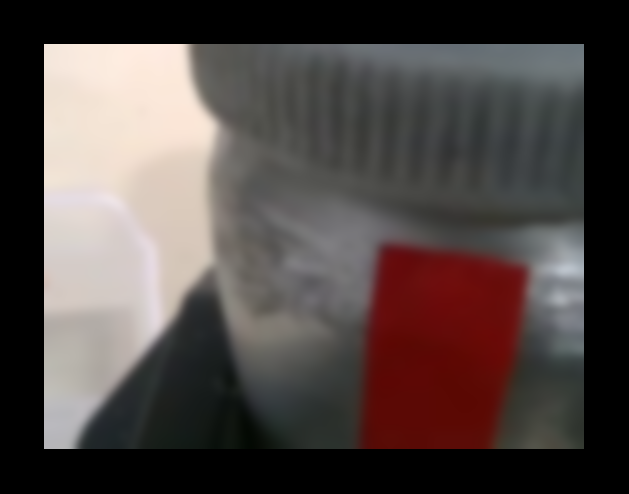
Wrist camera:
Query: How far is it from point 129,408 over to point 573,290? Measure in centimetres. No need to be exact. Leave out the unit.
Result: 4
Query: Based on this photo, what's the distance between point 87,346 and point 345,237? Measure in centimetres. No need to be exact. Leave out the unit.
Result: 24
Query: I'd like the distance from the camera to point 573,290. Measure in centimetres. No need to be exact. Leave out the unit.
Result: 5
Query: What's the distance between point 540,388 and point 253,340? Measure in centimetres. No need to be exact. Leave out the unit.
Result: 2
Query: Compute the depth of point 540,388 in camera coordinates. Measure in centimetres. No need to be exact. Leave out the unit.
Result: 5
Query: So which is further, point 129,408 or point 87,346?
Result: point 87,346
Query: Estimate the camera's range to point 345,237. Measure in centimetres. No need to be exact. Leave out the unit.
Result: 5
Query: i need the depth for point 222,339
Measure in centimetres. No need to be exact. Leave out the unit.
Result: 7
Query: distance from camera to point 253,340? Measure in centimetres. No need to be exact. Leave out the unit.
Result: 6
